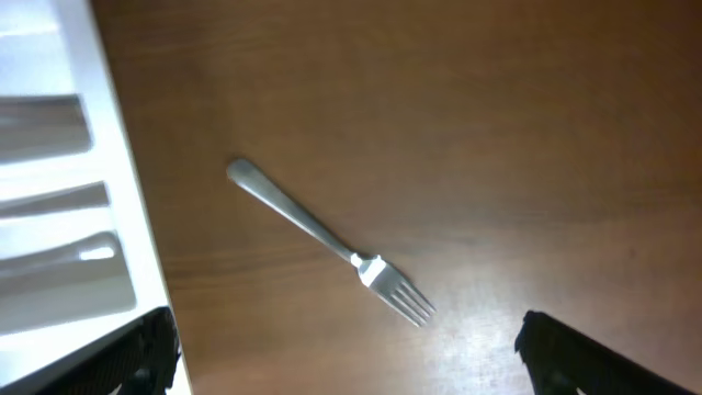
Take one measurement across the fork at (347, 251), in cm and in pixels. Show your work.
Actual size: about 20.1 cm
Edge pixels: (235, 161), (430, 317)
Apparent size = sqrt((430 - 235)^2 + (317 - 161)^2) = 250 px
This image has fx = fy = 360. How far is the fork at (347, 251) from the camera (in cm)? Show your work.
Depth = focal length * actual size / apparent size = 360 * 20.1 / 250 = 28.9 cm
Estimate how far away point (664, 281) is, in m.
0.314
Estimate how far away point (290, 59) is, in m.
0.255
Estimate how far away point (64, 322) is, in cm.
22.7
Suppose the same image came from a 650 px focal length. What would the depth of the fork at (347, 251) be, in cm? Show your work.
Depth = focal length * actual size / apparent size = 650 * 20.1 / 250 = 52.3 cm
